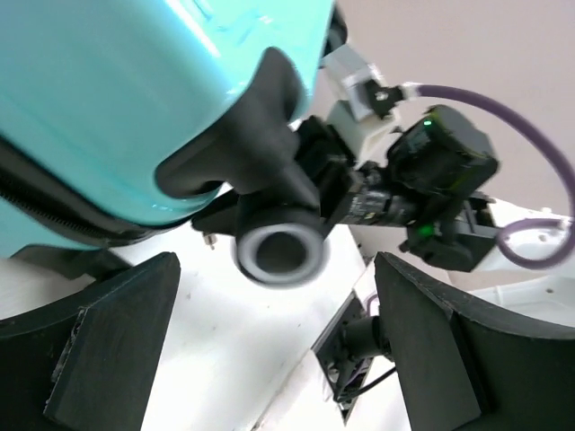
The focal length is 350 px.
<question>Which statement about distance from the camera is false: the black-and-white wheel located at (280,254) is nearer or the turquoise shell located at (135,90) is nearer?</question>
<answer>the black-and-white wheel is nearer</answer>
<question>Which of the turquoise shell located at (135,90) or the black-and-white wheel located at (280,254) could the wrist camera touch with a shorter straight move?</question>
<answer>the turquoise shell</answer>
<question>Someone named the side of the black-and-white wheel located at (280,254) that the turquoise shell located at (135,90) is on and got it right. Which side did they name, right or left?</question>
<answer>left</answer>
